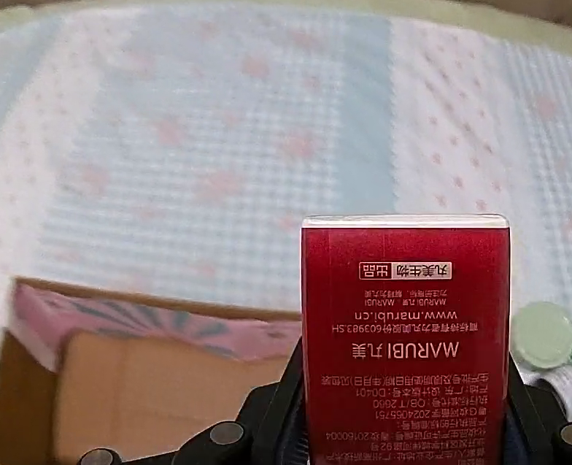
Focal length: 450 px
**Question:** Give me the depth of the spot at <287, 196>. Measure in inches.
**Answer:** 19 in.

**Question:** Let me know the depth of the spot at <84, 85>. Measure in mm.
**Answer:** 601 mm.

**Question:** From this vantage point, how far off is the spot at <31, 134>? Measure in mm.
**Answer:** 561 mm.

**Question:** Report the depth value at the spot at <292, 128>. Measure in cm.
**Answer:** 53 cm.

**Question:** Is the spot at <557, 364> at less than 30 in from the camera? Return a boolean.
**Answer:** True

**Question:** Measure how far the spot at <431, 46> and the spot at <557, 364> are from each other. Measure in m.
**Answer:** 0.48 m.

